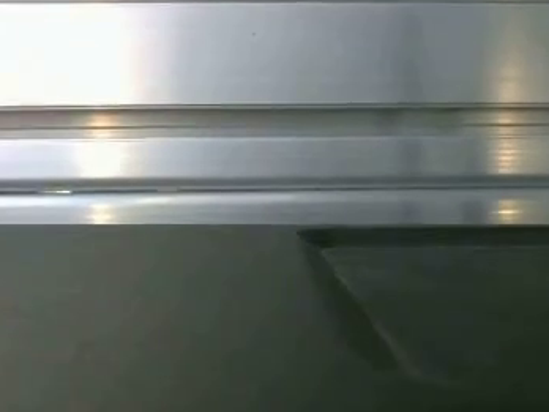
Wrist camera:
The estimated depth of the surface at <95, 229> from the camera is 21.3 centimeters.
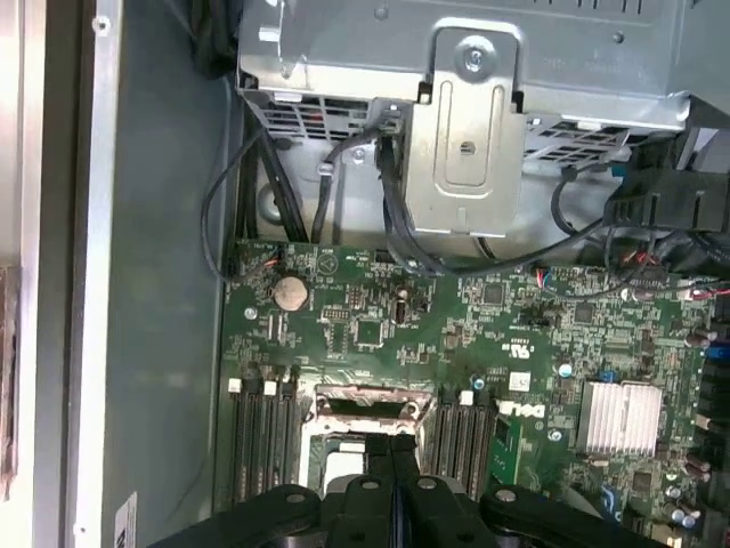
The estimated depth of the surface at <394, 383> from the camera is 28.1 centimeters.
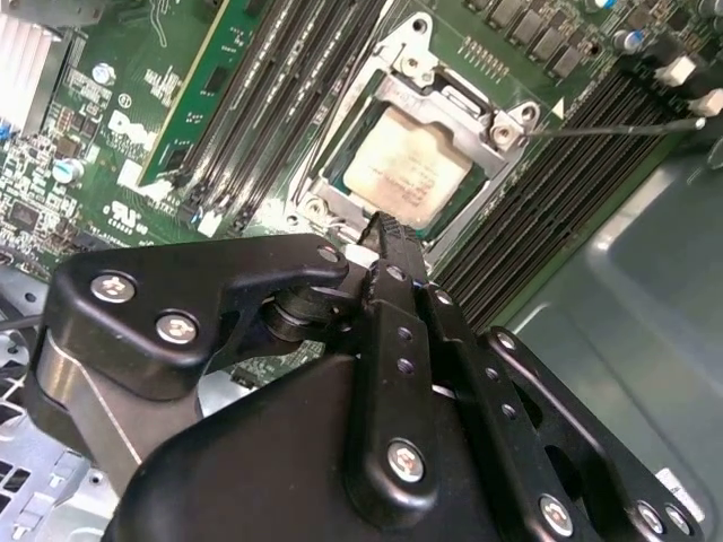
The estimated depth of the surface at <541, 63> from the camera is 17.5 centimeters.
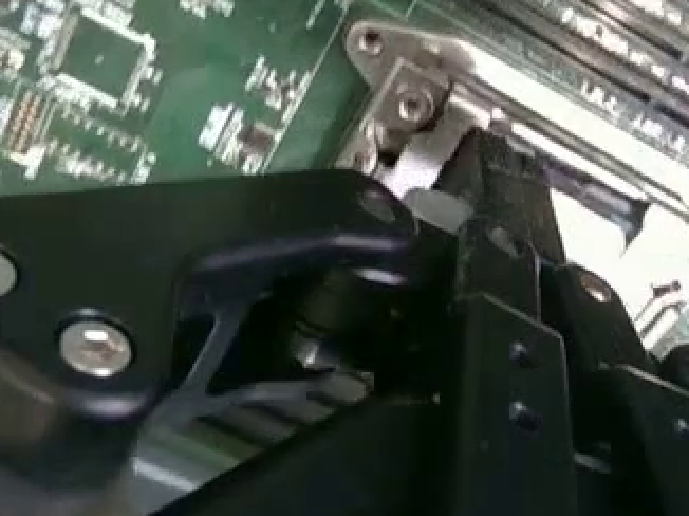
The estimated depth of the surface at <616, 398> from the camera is 9.4 centimeters.
